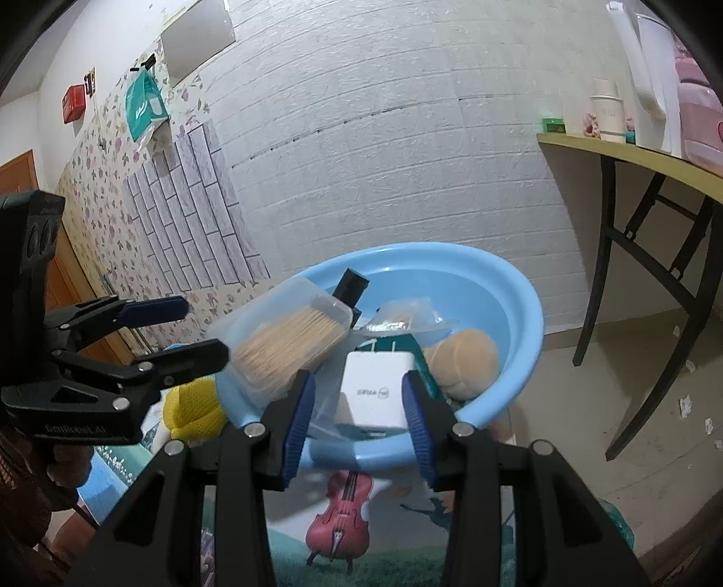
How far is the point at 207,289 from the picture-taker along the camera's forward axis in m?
1.032

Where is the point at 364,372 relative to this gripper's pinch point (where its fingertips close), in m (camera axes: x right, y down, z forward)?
(0.002, 0.000, 0.016)

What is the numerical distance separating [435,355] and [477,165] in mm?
632

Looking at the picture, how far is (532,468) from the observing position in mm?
52

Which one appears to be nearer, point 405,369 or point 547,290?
point 405,369

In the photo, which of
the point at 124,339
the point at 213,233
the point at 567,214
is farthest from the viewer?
the point at 124,339

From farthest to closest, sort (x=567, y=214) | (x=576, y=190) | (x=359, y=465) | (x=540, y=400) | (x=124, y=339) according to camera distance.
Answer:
1. (x=124, y=339)
2. (x=540, y=400)
3. (x=567, y=214)
4. (x=576, y=190)
5. (x=359, y=465)

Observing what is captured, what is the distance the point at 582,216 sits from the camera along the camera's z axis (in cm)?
57.7

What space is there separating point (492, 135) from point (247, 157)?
68.5cm

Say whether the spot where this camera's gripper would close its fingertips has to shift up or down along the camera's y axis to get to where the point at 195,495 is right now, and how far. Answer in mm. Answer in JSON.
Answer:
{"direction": "down", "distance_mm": 18}

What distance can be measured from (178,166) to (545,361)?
4.867ft

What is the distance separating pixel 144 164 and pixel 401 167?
0.977 m

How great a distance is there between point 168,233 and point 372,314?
3.372ft

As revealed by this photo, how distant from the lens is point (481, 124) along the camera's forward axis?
0.533 meters

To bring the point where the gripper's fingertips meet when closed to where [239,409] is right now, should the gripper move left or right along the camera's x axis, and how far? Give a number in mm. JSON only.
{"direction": "left", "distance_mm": 71}

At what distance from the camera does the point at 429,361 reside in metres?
0.172

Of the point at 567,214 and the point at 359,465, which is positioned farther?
the point at 567,214

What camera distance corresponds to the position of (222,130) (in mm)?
650

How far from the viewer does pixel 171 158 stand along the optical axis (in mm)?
719

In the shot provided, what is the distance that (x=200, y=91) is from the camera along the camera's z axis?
0.571 meters

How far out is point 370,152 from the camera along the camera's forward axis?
64.0cm

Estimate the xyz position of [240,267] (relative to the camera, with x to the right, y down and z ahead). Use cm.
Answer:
(-42.6, -13.6, 93.0)

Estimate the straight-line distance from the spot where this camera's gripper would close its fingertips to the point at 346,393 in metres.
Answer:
0.015

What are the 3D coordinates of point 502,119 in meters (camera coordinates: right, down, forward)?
(0.359, -0.463, 0.508)

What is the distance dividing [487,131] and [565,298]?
23.05 inches

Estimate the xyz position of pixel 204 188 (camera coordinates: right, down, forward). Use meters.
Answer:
(-0.519, -0.395, 0.774)

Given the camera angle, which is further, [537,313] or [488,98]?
[488,98]
